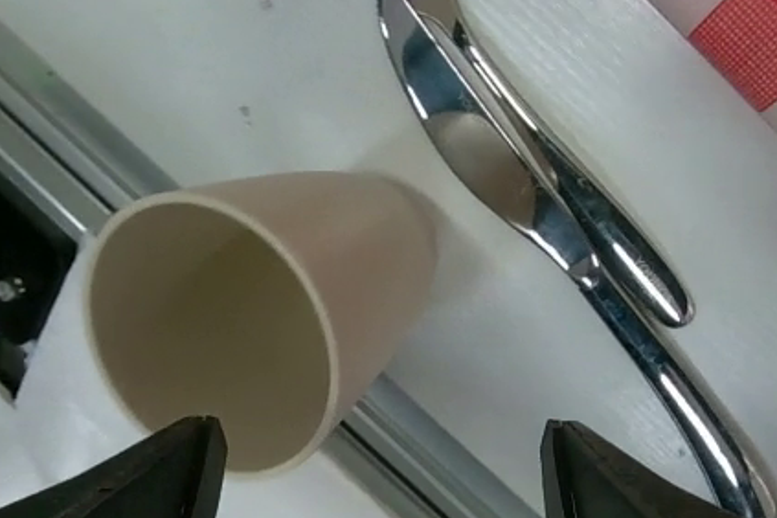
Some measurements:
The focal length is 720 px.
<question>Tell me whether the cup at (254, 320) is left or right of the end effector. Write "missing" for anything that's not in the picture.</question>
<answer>Left, I think.</answer>
